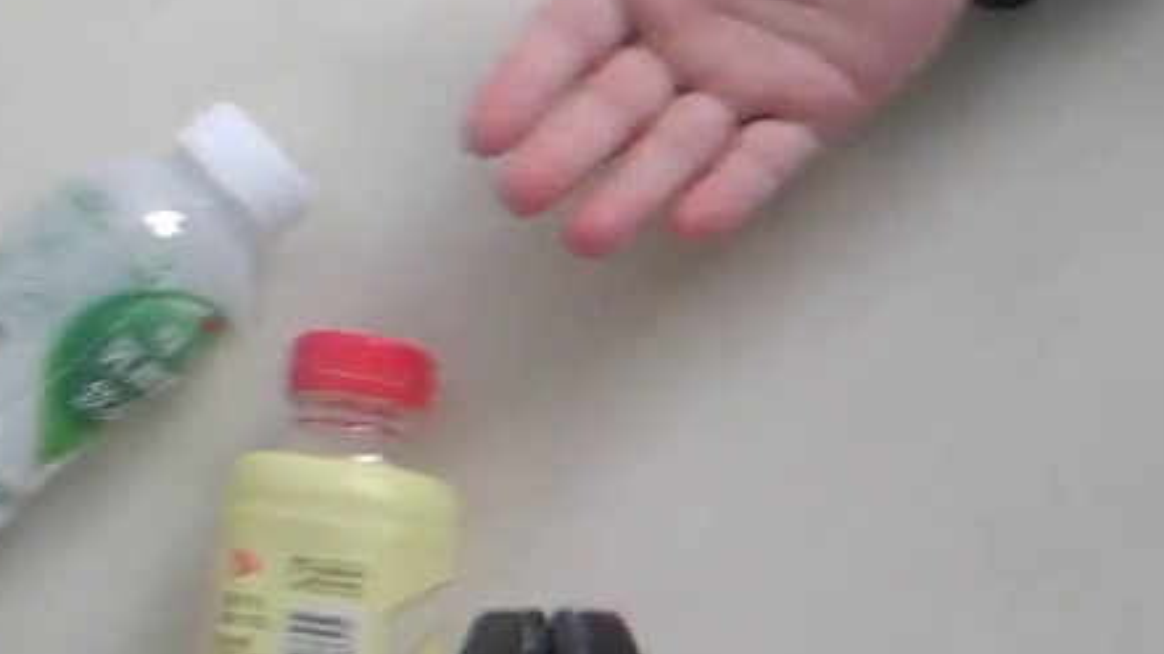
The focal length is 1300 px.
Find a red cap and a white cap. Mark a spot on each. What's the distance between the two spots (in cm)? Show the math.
Red cap: at (362, 373), depth ≈ 35.0 cm
White cap: at (246, 170), depth ≈ 36.2 cm
Difference across the image ≈ 6.6 cm
Depth difference = 36.2 - 35.0 = 1.2 cm
Straight-line distance = √(difference across the image² + depth difference²) = √(6.6² + 1.2²) = 6.7 cm
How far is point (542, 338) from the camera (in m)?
0.40
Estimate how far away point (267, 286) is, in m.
0.40
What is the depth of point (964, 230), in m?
0.41
